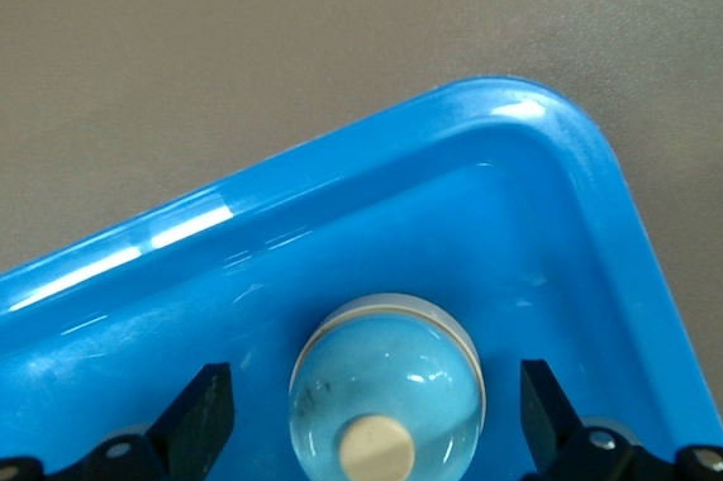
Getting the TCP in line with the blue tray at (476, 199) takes 3.4 cm right and 5.6 cm up.
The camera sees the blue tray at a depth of 16.7 cm.
